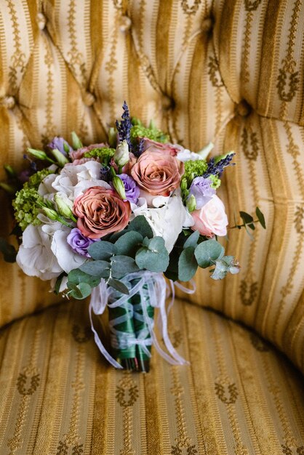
### How wide does the hand have to open to take the dusty pink rose @ (x=100, y=212)?
About 6.9cm.

### how long the green hydrangea @ (x=30, y=200) in real life
About 8.0cm.

### Please tell me the depth of the dusty pink rose @ (x=100, y=212) as seen from the camera.
About 78.8cm.

### Depth to the green hydrangea @ (x=30, y=200), please.
About 83.9cm.

